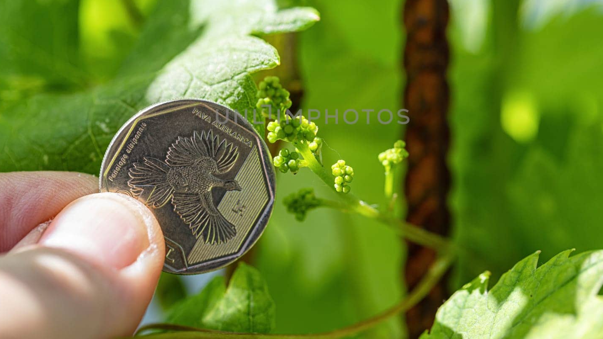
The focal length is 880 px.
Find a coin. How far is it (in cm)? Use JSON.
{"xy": [195, 179], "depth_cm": 12.8}
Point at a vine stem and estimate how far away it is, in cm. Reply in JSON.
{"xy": [369, 208], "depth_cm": 12.5}
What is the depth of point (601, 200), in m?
0.158
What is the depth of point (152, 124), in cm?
12.6
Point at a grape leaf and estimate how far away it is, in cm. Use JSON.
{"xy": [229, 304], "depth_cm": 13.7}
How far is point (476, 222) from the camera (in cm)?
18.8
